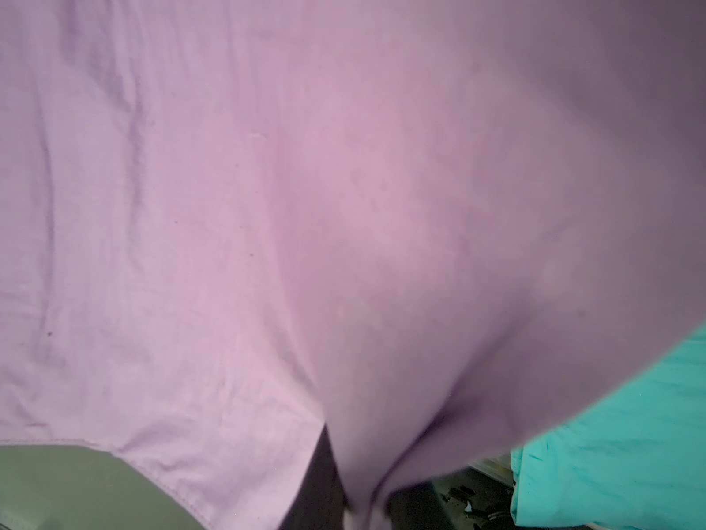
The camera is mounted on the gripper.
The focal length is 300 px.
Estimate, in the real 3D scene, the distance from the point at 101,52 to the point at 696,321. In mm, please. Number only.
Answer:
408
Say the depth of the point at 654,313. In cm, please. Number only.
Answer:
19.2
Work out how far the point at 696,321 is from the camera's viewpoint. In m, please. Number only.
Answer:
0.189
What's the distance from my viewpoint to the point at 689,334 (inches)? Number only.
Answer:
7.5
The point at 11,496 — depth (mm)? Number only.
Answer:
421
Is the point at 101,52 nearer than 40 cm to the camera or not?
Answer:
Yes.
